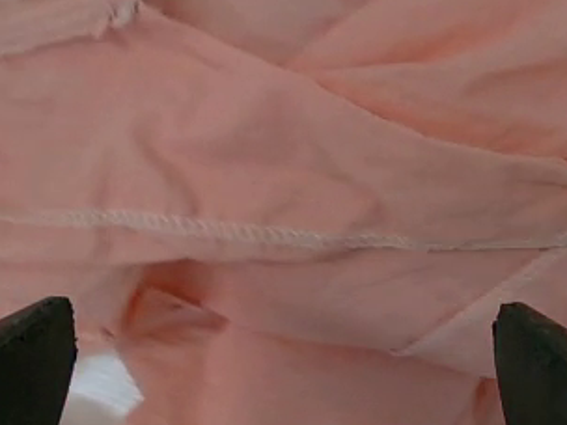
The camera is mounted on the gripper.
sensor-to-spot at pixel (359, 146) distance: 19.8cm.
camera distance difference the spot at pixel (360, 88) vs the spot at pixel (40, 317): 6.8cm.
depth reading for the spot at pixel (32, 103): 23.1cm.
estimated 3D distance, the spot at pixel (32, 103) to the spot at pixel (34, 19): 2.6cm.
the spot at pixel (387, 178) distance from the spot at pixel (360, 88): 2.6cm.
less depth (the spot at pixel (34, 19) vs the spot at pixel (387, 178)): The spot at pixel (387, 178).
the spot at pixel (179, 131) distance from lens: 21.4cm.
line length the spot at pixel (359, 146) to the spot at pixel (179, 131): 5.3cm.
